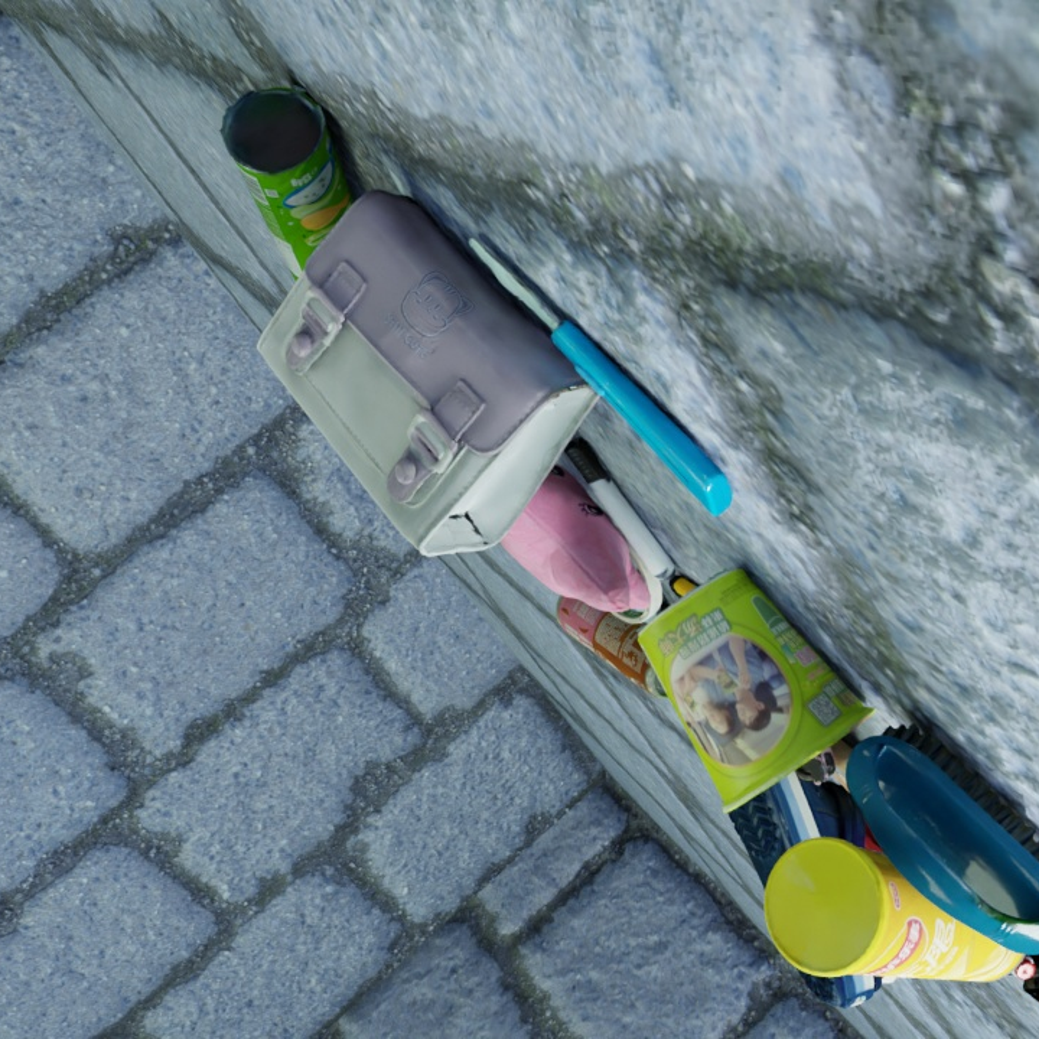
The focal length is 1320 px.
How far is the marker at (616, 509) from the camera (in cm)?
97.0
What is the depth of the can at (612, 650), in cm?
122.0
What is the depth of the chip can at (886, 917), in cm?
77.3
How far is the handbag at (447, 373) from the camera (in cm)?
83.3
